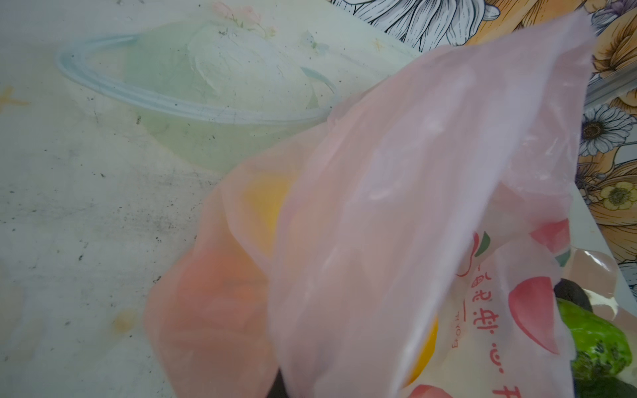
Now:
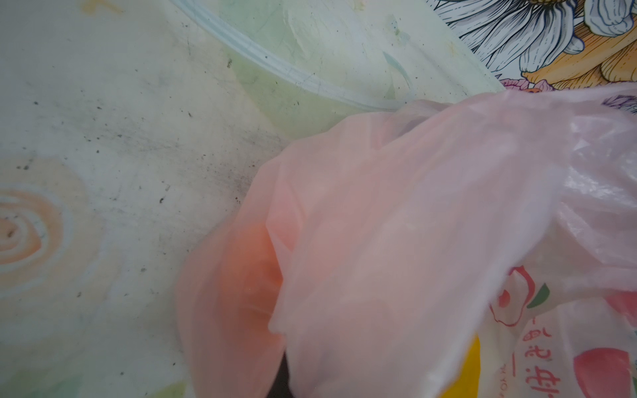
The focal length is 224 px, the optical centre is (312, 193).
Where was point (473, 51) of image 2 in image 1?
[402, 40]
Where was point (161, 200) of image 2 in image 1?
[80, 257]
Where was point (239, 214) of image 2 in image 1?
[161, 252]
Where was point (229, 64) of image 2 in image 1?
[138, 121]
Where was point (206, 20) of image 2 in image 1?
[111, 88]
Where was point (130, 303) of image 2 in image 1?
[57, 356]
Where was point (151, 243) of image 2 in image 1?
[73, 298]
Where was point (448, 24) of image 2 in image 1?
[370, 23]
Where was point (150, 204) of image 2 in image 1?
[69, 263]
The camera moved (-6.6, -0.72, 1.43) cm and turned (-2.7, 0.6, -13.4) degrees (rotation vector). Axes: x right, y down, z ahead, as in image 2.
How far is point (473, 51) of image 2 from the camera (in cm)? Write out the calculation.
Match in image 1: (402, 40)
Lens distortion: small, but non-square pixels can throw off triangulation
Depth ~ 43.1 cm
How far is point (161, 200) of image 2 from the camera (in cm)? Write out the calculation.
Match in image 1: (80, 257)
Lens distortion: small
Corrected for the turn = (80, 257) rotated by (2.7, -0.6, 13.4) degrees = (69, 191)
Parallax in x = 69 - 161 = -92 px
Pixels from centre = 69 - 312 = -243 px
Depth = (focal length * move right - pixels from centre * move ahead) / parallax = (224 * (-6.6) - (-243) * 1.43) / (-92) = (-1478.4 - (-347.49)) / (-92) = -1130.91 / (-92) = 12.3 cm
